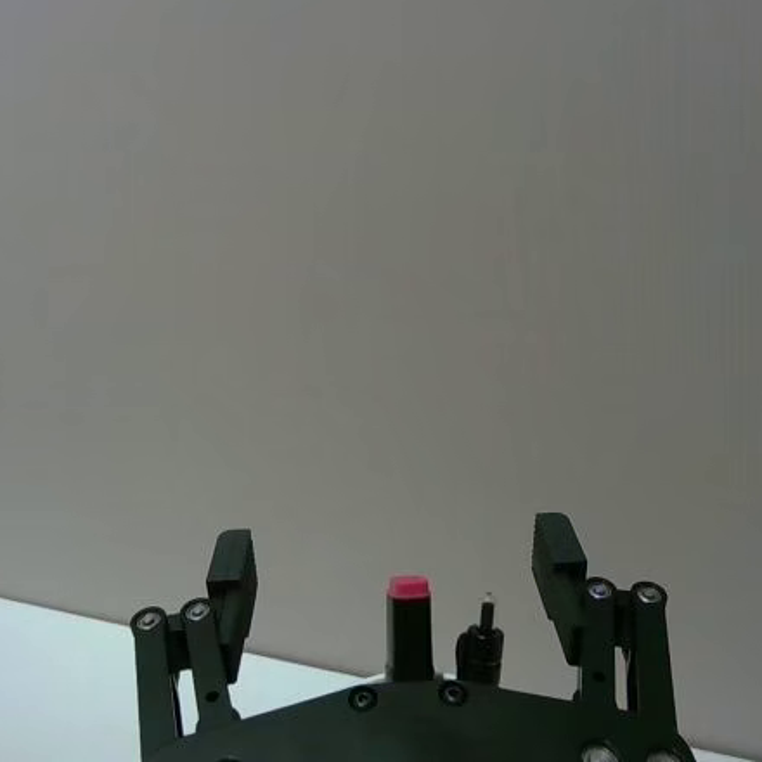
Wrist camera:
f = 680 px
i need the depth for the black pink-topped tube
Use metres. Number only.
0.219

